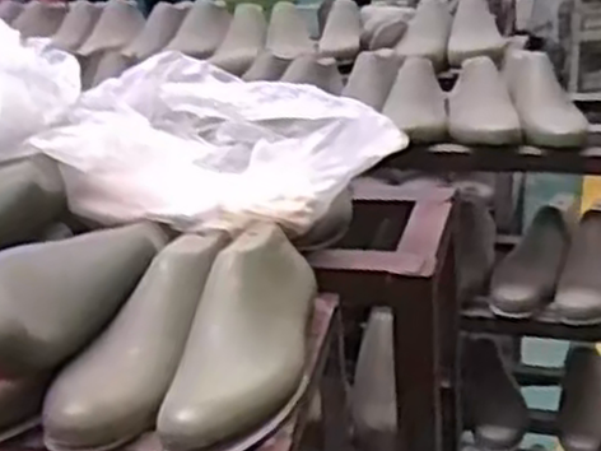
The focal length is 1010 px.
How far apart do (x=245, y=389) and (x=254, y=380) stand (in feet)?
0.036

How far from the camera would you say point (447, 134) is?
1.248m

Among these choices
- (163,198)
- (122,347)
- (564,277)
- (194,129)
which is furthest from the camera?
(564,277)

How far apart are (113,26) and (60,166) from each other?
40.12 inches

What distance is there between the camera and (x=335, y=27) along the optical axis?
1.690 m

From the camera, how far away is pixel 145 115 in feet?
3.180

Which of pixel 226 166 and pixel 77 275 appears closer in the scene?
pixel 77 275

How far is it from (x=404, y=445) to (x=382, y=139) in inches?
11.63

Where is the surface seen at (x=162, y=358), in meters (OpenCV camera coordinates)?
(-0.106, 0.102, 0.772)

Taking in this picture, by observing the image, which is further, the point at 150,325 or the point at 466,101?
the point at 466,101

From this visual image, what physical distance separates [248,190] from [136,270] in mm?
167

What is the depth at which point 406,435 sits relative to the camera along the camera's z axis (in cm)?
97.0

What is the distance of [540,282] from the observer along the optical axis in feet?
4.284

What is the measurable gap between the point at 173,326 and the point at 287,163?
0.233m

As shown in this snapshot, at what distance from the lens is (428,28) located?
5.497 feet

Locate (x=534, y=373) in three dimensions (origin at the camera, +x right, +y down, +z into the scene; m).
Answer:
(0.383, 0.243, 1.659)

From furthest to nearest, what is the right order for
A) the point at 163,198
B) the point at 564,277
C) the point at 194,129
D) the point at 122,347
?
the point at 564,277
the point at 194,129
the point at 163,198
the point at 122,347

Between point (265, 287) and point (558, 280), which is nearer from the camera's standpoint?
point (265, 287)

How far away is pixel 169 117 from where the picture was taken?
0.992m

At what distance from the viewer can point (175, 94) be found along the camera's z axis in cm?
96.7

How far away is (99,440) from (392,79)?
78.2 cm

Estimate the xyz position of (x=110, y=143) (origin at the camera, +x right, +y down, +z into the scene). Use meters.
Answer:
(-0.161, -0.070, 0.856)

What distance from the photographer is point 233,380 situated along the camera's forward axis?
28.34 inches
